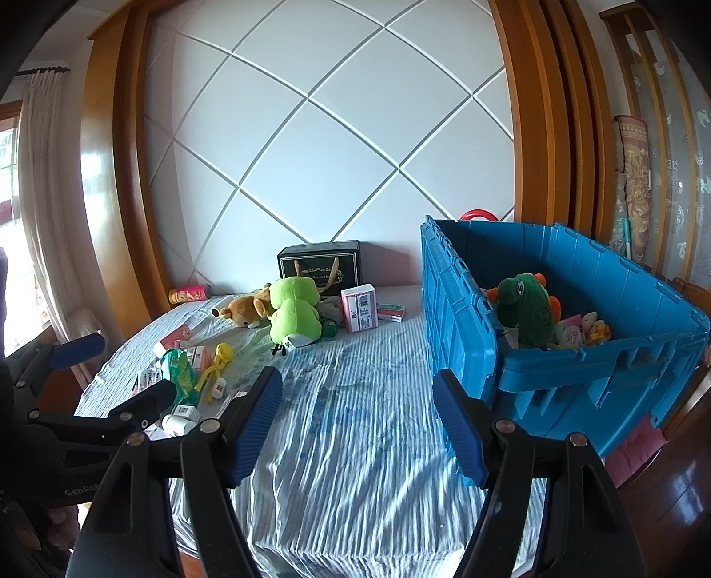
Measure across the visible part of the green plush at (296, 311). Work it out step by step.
Actual size ≈ 11.6 cm
Opposite edges: (275, 312), (317, 311)
Apparent size = √((317 − 275)² + (312 − 311)²) = 42 px
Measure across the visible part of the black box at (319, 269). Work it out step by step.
Actual size ≈ 28.0 cm
Opposite edges: (280, 273), (360, 266)
Apparent size = √((360 − 280)² + (273 − 266)²) = 80 px
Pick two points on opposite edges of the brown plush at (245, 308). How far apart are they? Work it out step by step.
Actual size ≈ 10.1 cm
Opposite edges: (240, 296), (254, 326)
Apparent size = √((254 − 240)² + (326 − 296)²) = 33 px
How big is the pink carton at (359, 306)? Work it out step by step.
Actual size ≈ 12.5 cm
Opposite edges: (357, 286), (362, 330)
Apparent size = √((362 − 357)² + (330 − 286)²) = 44 px
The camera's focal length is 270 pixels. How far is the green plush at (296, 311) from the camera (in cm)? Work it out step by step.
Distance = focal length × actual size / apparent size = 270 × 11.6 / 42 = 74.6 cm
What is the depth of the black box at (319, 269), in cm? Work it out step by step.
Distance = focal length × actual size / apparent size = 270 × 28.0 / 80 = 94.5 cm
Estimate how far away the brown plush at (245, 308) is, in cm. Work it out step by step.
Distance = focal length × actual size / apparent size = 270 × 10.1 / 33 = 82.6 cm
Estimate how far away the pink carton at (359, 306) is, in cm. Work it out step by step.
Distance = focal length × actual size / apparent size = 270 × 12.5 / 44 = 76.7 cm
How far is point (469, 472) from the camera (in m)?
0.071
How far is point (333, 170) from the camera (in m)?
0.885
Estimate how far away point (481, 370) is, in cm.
19.5
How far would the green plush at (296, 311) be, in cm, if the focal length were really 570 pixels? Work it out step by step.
Distance = focal length × actual size / apparent size = 570 × 11.6 / 42 = 157.4 cm
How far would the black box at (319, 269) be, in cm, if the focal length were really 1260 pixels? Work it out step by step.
Distance = focal length × actual size / apparent size = 1260 × 28.0 / 80 = 441.0 cm
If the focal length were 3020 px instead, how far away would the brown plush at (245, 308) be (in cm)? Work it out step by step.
Distance = focal length × actual size / apparent size = 3020 × 10.1 / 33 = 924.3 cm
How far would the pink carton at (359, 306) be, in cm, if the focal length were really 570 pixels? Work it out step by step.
Distance = focal length × actual size / apparent size = 570 × 12.5 / 44 = 161.9 cm
